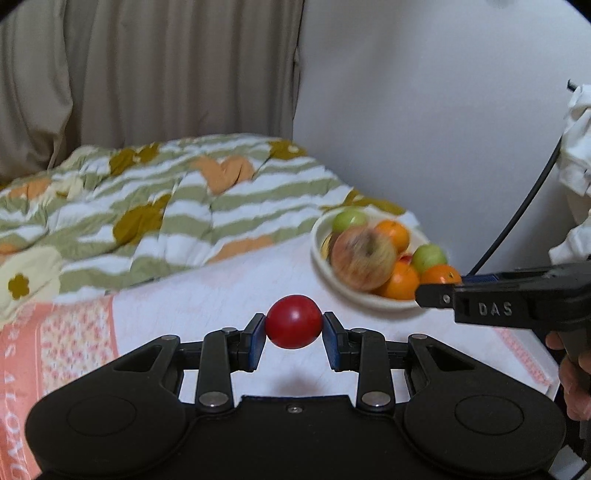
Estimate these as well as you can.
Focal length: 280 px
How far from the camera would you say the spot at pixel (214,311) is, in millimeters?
296mm
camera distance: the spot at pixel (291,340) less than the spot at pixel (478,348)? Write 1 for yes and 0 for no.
1
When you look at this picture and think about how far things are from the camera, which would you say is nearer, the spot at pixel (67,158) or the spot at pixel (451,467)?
The spot at pixel (451,467)
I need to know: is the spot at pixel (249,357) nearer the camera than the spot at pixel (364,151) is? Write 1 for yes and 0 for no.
1
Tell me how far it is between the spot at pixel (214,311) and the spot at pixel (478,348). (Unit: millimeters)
345mm
